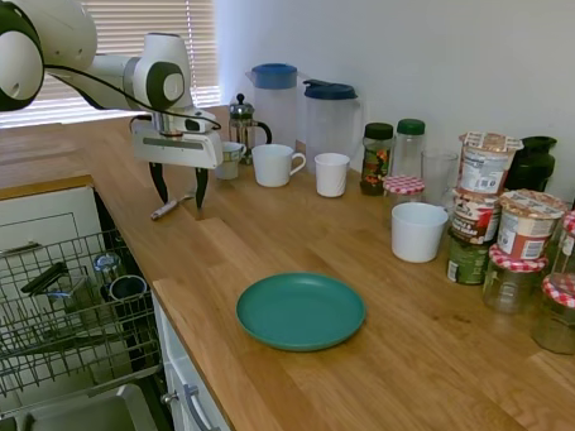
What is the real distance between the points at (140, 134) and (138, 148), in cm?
3.3
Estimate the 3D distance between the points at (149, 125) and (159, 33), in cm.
19.0
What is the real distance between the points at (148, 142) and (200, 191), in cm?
14.8
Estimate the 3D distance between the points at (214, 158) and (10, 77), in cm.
52.4
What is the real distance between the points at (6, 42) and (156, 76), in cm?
37.9
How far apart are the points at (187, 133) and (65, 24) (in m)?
0.38
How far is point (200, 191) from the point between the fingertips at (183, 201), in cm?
6.3
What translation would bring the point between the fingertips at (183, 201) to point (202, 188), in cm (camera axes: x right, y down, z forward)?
5.0, -2.1, -3.7
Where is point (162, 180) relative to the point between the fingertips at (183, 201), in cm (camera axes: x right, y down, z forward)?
-4.2, -4.3, -2.7
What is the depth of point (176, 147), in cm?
102.5
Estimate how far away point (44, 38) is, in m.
0.61
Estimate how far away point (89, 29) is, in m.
0.66
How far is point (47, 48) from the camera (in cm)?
62.3
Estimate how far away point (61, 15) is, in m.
0.61
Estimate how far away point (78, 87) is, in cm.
85.8
